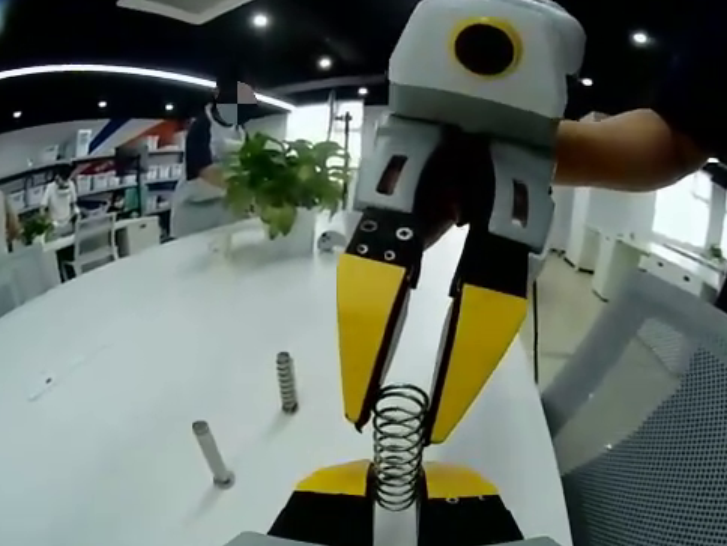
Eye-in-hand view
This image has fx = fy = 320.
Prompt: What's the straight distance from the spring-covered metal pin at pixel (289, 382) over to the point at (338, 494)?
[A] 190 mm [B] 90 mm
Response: A

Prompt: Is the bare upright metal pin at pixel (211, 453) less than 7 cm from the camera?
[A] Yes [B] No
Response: B

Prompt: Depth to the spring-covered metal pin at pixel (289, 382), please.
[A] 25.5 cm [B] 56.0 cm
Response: A

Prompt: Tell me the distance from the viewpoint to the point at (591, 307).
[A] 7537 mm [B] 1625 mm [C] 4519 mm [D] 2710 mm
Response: D

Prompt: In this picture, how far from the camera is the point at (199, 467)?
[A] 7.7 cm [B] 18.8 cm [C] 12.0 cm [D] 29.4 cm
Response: B

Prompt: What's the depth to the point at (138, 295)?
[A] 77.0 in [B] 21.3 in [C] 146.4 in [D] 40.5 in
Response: B

